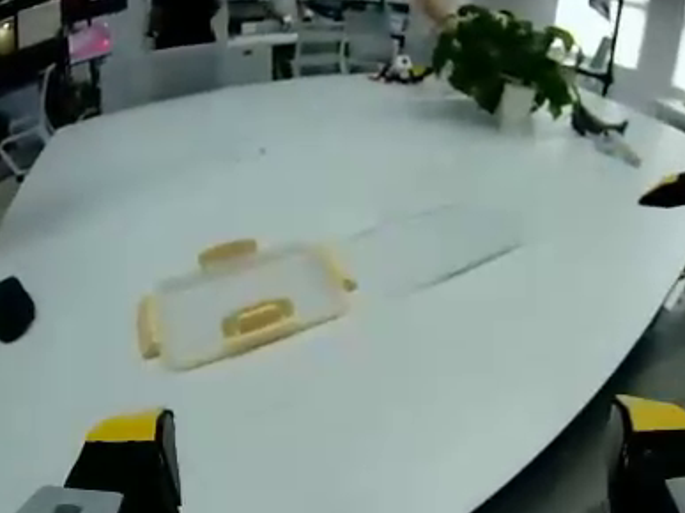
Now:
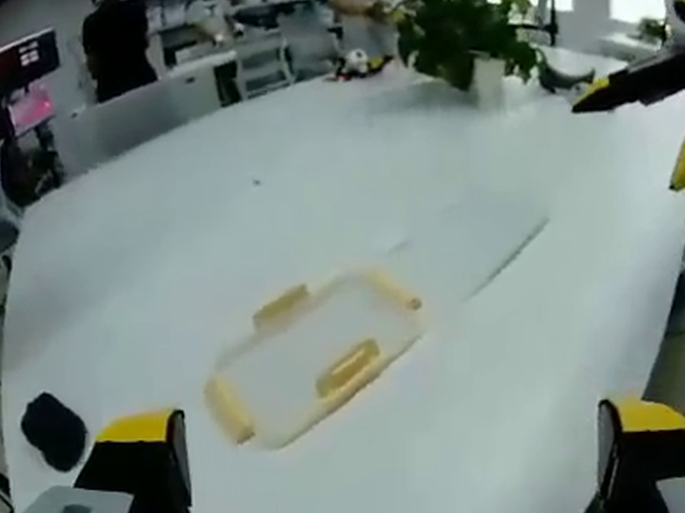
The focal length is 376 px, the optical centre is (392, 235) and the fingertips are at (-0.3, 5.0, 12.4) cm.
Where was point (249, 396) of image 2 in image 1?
[171, 322]
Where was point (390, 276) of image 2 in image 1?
[336, 256]
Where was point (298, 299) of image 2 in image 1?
[244, 252]
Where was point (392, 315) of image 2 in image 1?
[324, 289]
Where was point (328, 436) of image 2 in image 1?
[225, 374]
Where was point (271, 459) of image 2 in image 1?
[169, 379]
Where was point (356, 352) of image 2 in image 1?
[267, 305]
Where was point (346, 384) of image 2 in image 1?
[252, 332]
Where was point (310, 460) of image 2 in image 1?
[197, 390]
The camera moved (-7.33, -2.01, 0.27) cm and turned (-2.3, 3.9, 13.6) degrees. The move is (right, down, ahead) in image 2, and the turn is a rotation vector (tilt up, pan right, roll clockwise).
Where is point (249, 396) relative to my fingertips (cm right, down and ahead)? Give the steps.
Same point in image 1: (171, 322)
Lens distortion: too large to triangulate
Depth ≈ 27.2 cm
Right of the camera ≈ -11.6 cm
Down from the camera ≈ 13.1 cm
Offset = (right, down, depth) − fingertips = (-11.6, 13.1, 27.2) − (-0.3, 5.0, 12.4) = (-11.3, 8.1, 14.8) cm
Between the fingers? no
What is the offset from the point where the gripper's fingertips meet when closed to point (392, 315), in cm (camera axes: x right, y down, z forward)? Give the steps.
Same point in image 1: (324, 289)
Lens distortion: small
With the camera's turn undone = (324, 289) rotated by (2.3, -3.9, -13.6) degrees = (311, 292)
Disparity in x = 311 − 392 = -81 px
Pixels from centre = 311 − 392 = -81 px
Depth = (focal length × move right − pixels from centre × move ahead) / disparity = (376 × (-7.33) − (-81) × 0.27) / (-81) = (-2756.08 − (-21.87)) / (-81) = -2734.21 / (-81) = 33.8 cm
Right of the camera = (x − centre x) × depth / focal length = (392 − 392) × 33.8 / 376 = 0.0 cm
Down from the camera = (y − centre y) × depth / focal length = (315 − 235) × 33.8 / 376 = 7.2 cm
Offset = (right, down, depth) − fingertips = (0.0, 7.2, 33.8) − (-0.3, 5.0, 12.4) = (0.3, 2.2, 21.4) cm
Between the fingers? no
